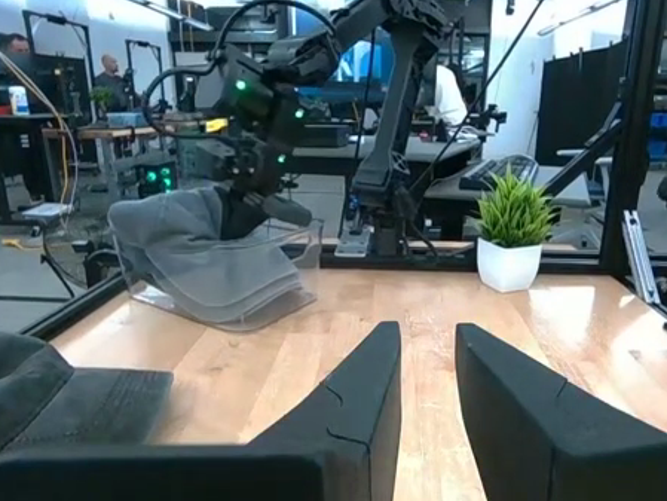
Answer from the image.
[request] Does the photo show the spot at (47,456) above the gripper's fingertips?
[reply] no
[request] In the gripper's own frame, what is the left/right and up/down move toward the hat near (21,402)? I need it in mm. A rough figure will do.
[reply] 266 mm to the left, 162 mm down
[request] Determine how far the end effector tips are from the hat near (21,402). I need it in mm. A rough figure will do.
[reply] about 363 mm
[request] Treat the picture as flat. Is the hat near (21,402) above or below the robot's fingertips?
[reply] below
